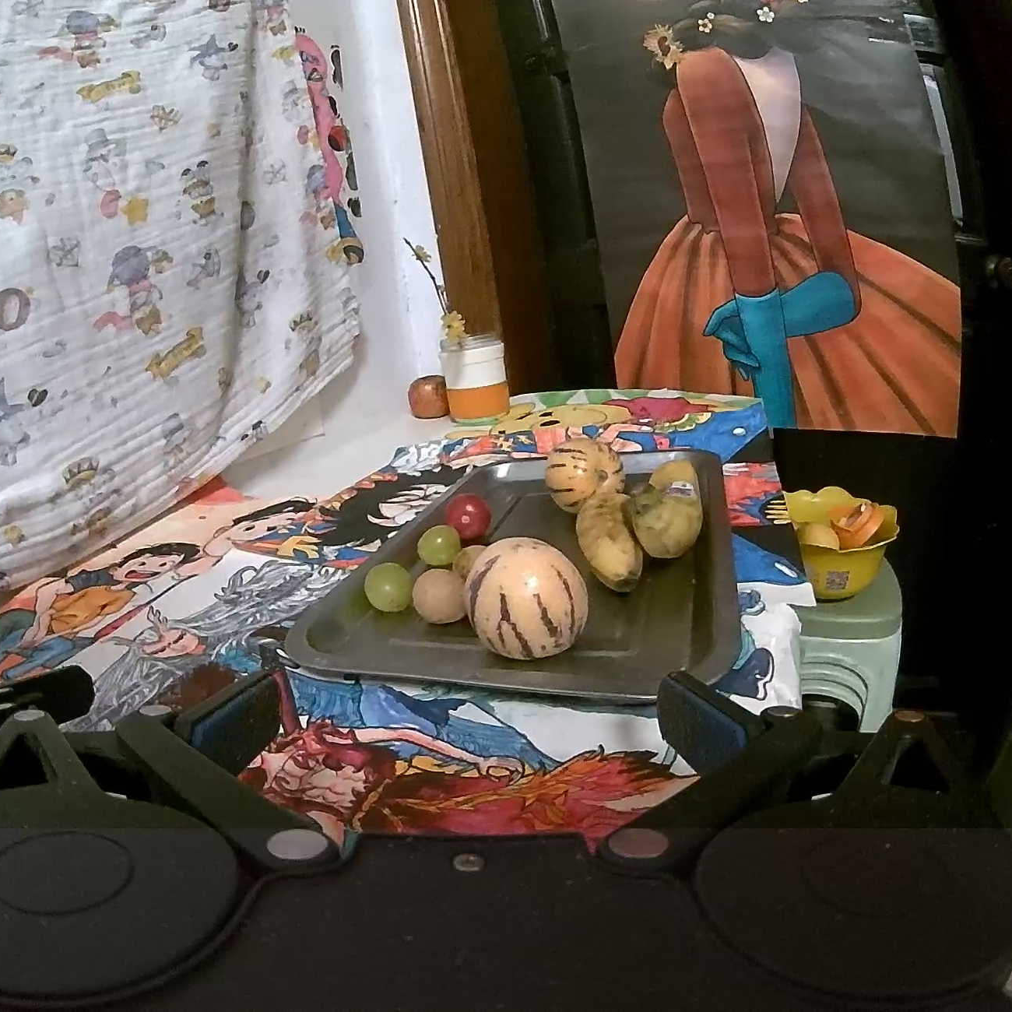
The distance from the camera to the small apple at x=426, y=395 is 752mm.
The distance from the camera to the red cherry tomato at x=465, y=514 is 359mm.
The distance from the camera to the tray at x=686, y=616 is 243mm.
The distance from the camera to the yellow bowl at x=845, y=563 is 599mm.
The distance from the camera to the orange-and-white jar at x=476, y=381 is 685mm.
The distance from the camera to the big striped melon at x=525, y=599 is 219mm.
